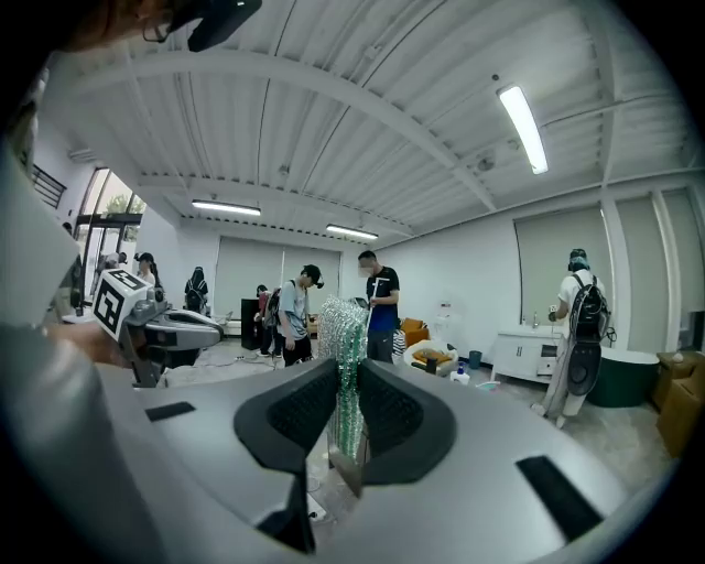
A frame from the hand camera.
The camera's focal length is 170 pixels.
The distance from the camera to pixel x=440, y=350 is 2.400m.
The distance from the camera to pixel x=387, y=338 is 1.676m.
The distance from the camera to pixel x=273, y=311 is 1.710m.
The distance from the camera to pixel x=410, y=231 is 3.813m.
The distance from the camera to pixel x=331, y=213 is 2.943m.
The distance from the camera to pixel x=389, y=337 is 1.684m.
